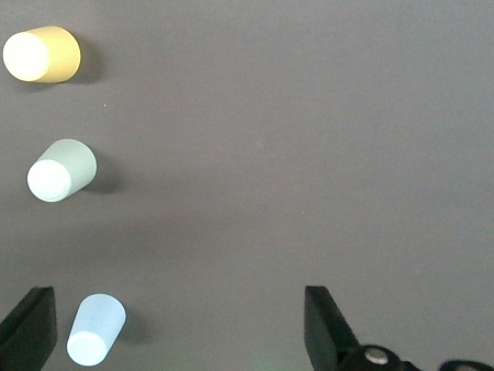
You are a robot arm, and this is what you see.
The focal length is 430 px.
> To centre the green cup at [62, 170], which direction would be counterproductive to pan, left or right?
Right.
> The green cup at [62, 170] gets reached by a sideways scan starting at the image centre if the scan goes which way, left or right?
Left.
